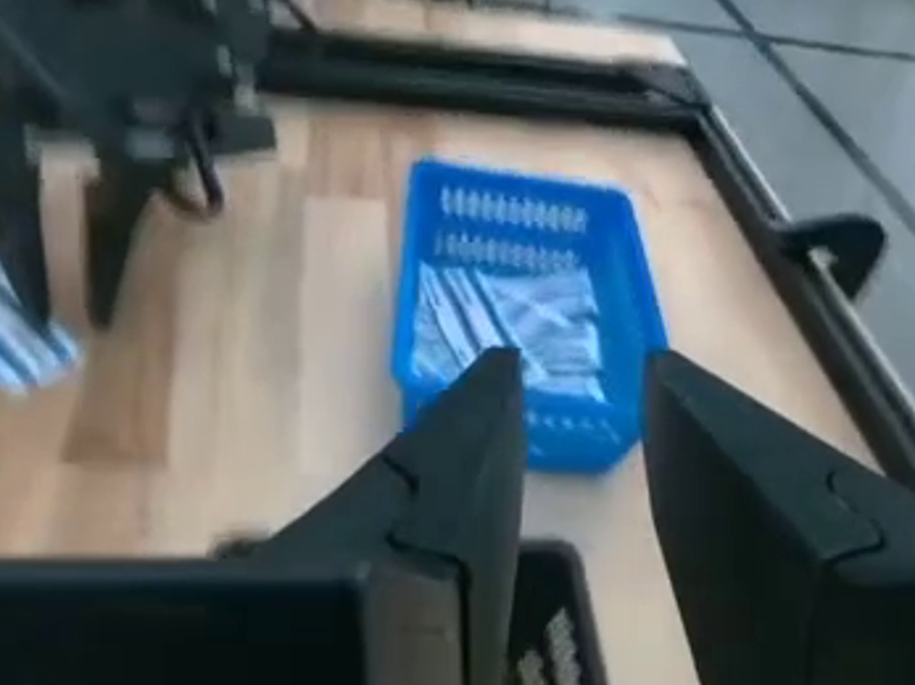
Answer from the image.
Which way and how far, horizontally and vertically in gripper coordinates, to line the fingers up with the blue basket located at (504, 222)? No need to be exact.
Shift 1 centimetre left and 10 centimetres down.
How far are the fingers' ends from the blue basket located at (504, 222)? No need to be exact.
Around 34 centimetres, I'd say.
